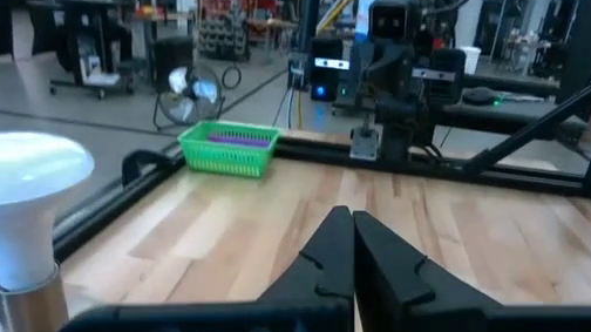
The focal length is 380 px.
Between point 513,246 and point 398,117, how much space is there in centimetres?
27.0

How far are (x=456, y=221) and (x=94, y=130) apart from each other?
3212 mm

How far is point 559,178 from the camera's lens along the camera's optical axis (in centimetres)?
65.9

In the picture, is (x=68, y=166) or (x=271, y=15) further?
(x=271, y=15)

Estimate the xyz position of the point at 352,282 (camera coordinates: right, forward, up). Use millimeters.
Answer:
(10, 66, -20)

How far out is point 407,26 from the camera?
44.2cm

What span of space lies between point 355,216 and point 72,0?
14.809 ft

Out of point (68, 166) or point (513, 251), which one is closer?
point (68, 166)

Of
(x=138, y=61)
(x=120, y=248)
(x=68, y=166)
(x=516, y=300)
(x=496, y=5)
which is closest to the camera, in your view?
(x=68, y=166)

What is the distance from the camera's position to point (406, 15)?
0.435 metres

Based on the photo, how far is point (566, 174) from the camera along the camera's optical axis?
67.8 cm

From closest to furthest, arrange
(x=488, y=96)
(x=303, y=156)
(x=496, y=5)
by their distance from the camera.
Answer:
(x=303, y=156) → (x=488, y=96) → (x=496, y=5)

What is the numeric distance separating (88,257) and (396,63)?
40.6 cm

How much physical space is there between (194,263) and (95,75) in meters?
4.266

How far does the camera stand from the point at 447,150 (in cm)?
77.3

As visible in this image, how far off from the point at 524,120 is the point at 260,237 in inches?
30.69

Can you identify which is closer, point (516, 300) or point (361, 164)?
point (516, 300)

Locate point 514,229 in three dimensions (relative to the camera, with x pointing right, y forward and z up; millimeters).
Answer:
(316, 527, -92)

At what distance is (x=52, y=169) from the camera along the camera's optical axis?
0.243 metres

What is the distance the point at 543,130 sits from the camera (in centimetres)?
60.9

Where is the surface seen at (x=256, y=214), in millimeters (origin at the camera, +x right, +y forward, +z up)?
(-53, 528, -66)

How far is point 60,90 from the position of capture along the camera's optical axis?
4.099 meters

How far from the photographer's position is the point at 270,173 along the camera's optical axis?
657mm
